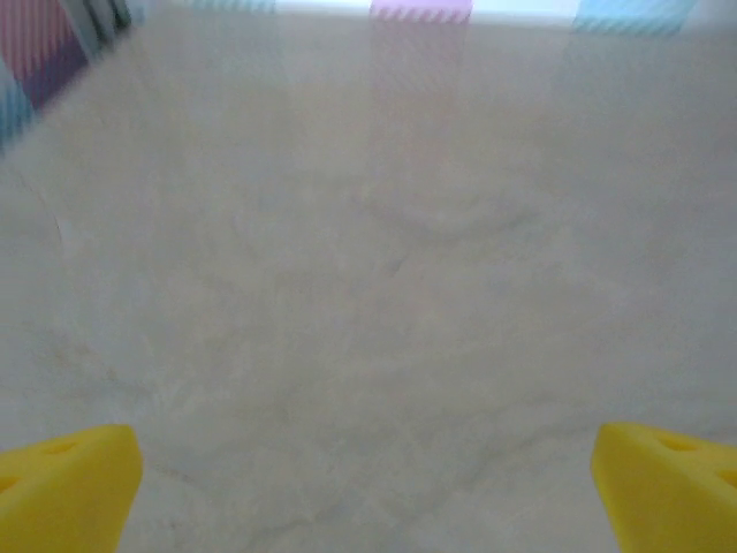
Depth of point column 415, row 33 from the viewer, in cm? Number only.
38.2
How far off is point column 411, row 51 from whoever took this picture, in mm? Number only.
363
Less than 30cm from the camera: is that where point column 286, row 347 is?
yes
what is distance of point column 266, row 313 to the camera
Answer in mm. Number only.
208
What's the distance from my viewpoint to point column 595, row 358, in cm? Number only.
19.3
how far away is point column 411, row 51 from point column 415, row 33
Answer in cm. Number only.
3.1
